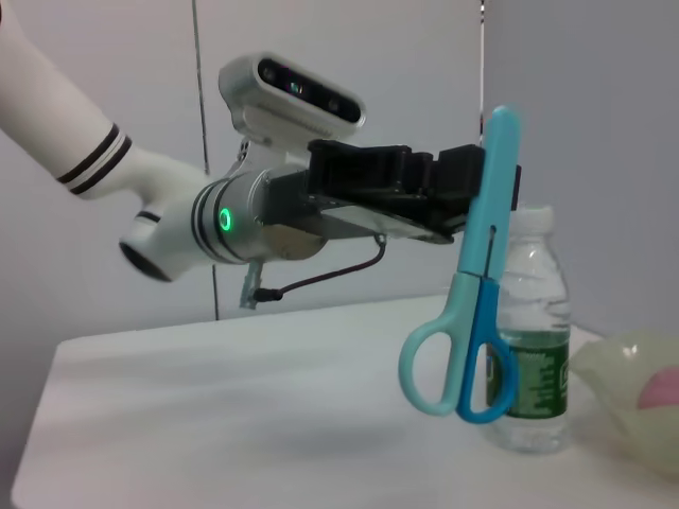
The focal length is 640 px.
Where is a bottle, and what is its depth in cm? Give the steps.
Location: (534, 308)
Edge pixels: (525, 452), (532, 208)
Span in the image = √((532 − 525)² + (452 − 208)²) = 244 px
Actual span ≈ 17.6 cm
Depth = focal length × actual span / span in the image = 640 × 17.6 / 244 = 46.2 cm
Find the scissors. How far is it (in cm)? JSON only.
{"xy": [468, 317], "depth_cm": 30.7}
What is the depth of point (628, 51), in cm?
67.2
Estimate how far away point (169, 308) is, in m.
0.865
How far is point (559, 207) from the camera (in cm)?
79.9
